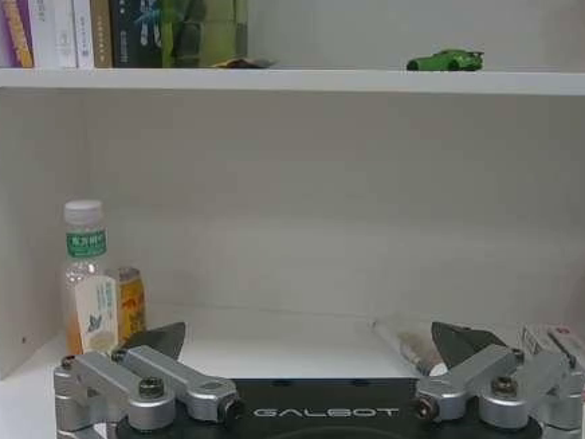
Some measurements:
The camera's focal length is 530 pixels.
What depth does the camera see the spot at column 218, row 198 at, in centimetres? 75.7 cm
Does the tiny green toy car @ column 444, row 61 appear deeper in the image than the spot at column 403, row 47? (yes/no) no
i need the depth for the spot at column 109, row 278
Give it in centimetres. 57.5 cm
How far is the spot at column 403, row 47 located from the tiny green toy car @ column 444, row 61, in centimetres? 13.7 cm
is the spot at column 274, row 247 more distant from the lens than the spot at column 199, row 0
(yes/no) yes
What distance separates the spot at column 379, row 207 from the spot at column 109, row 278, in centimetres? 36.4 cm
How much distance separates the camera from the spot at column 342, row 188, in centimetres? 73.0 cm
